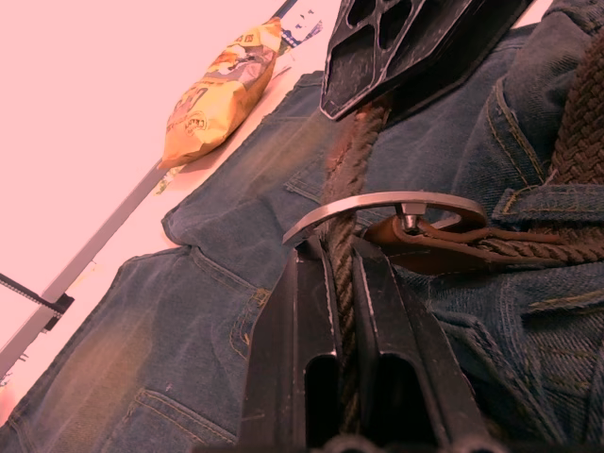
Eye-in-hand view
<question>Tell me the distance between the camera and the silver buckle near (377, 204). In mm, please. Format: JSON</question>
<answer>{"estimate_mm": 78}</answer>
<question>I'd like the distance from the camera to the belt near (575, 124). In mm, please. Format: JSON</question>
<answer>{"estimate_mm": 124}</answer>
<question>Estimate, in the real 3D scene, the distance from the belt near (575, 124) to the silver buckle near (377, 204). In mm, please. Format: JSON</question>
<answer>{"estimate_mm": 95}</answer>
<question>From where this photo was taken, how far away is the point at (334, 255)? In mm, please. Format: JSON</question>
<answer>{"estimate_mm": 81}</answer>
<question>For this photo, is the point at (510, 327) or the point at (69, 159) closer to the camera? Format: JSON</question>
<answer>{"estimate": "point at (510, 327)"}</answer>
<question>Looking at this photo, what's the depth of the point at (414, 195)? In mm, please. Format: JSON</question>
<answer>{"estimate_mm": 80}</answer>
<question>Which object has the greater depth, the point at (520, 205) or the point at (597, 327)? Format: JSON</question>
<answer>{"estimate": "point at (520, 205)"}</answer>
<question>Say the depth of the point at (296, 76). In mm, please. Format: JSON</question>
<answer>{"estimate_mm": 546}</answer>
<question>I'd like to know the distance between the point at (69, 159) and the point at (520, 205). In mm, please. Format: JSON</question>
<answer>{"estimate_mm": 709}</answer>
